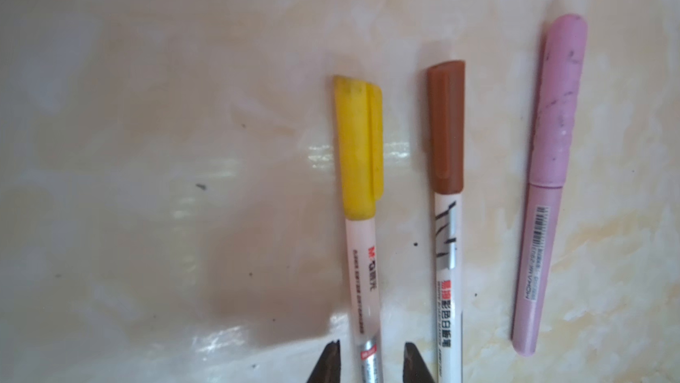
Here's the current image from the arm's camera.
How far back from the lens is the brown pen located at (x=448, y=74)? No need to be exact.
87 mm.
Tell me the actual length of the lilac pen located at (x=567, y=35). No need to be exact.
137 mm.
